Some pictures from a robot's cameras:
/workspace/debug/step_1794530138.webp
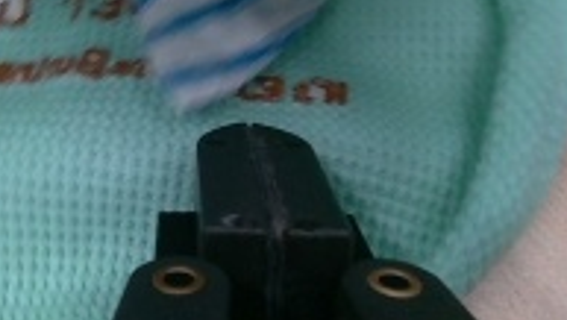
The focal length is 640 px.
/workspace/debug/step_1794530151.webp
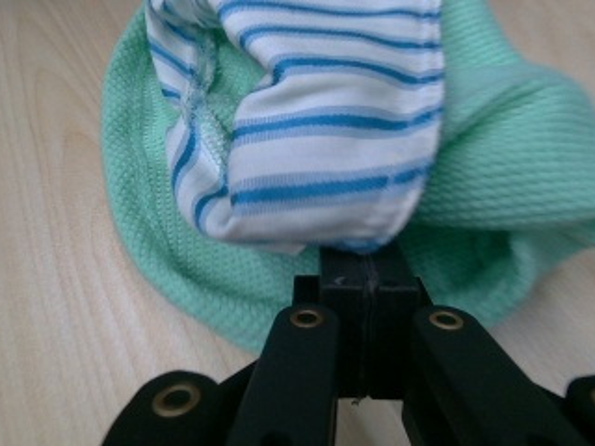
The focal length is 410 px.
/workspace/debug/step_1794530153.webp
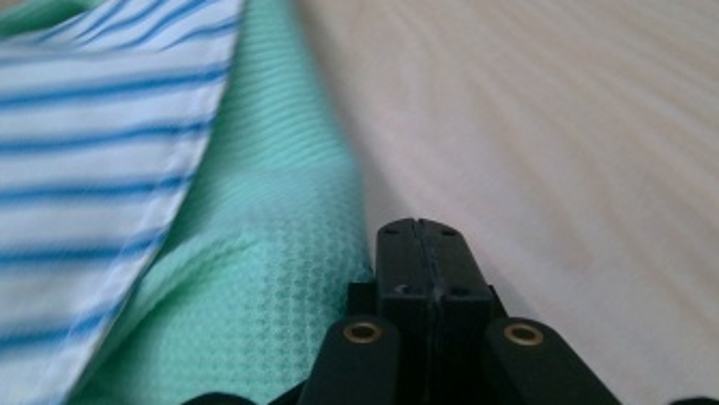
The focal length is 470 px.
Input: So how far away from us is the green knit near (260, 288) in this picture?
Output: The green knit near (260, 288) sits about 86 mm away.
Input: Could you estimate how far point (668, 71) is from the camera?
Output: I'd estimate 146 mm.
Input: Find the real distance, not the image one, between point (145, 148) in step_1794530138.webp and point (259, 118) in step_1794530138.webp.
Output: Around 18 mm.
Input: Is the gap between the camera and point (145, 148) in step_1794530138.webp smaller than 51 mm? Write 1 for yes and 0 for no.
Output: 0
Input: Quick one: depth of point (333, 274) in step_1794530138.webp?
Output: That's 75 mm.
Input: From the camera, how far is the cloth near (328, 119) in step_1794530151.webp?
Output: Roughly 75 mm.
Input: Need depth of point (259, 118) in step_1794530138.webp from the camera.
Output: 98 mm, roughly.
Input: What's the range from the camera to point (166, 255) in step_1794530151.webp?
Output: It's roughly 112 mm from the lens.
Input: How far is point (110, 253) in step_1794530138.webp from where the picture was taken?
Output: Somewhere near 89 mm.
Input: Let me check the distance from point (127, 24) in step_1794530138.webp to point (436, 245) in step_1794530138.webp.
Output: 60 mm
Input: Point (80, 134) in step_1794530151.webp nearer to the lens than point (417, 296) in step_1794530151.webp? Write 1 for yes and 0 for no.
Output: 0
